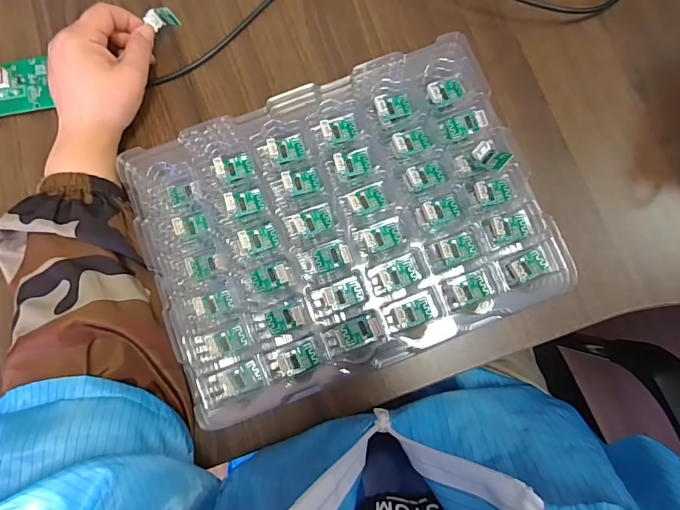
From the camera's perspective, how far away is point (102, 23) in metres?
0.34

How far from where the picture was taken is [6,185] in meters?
0.37

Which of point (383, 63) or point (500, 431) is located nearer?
point (500, 431)

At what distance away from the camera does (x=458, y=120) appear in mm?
333

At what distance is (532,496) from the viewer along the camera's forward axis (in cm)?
19.0

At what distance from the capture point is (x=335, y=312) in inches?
12.30

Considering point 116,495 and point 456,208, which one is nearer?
point 116,495

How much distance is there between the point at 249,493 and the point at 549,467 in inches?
6.75

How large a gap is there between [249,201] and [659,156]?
1.118 feet

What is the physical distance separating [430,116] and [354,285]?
144 mm

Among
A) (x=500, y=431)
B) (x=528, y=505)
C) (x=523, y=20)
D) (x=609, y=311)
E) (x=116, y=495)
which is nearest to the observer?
(x=528, y=505)

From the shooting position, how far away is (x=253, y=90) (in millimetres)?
382

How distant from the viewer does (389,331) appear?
31.0 cm

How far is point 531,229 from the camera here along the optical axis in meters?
0.32

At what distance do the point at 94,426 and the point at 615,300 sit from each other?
0.39 m

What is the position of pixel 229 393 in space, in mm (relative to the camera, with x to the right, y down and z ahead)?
(-79, 100, 311)

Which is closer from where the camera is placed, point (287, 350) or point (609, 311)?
point (287, 350)

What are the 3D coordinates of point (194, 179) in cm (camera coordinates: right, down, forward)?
(-11.1, -5.8, 33.0)

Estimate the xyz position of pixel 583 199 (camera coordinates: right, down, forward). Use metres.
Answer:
(0.204, -0.046, 0.361)

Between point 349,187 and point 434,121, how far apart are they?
8.5 cm

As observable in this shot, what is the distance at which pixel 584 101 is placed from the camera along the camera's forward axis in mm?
371

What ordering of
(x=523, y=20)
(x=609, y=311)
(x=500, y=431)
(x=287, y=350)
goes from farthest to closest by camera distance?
(x=523, y=20), (x=609, y=311), (x=287, y=350), (x=500, y=431)
